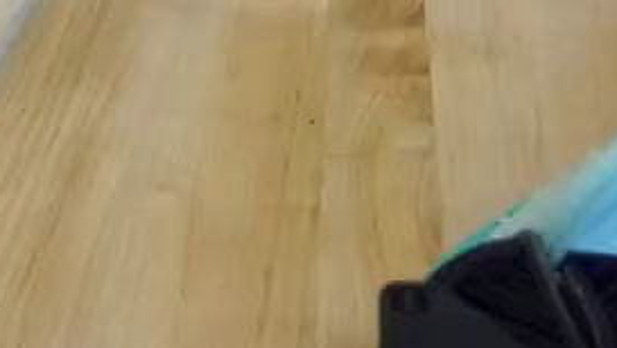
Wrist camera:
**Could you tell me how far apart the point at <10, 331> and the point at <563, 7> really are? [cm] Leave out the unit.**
29.3

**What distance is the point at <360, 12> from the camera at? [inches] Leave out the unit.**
15.2

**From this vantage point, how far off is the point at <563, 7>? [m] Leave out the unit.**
0.404

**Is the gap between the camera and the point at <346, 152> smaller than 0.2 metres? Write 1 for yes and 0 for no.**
0

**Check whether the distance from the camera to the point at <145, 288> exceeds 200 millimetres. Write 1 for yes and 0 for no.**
1

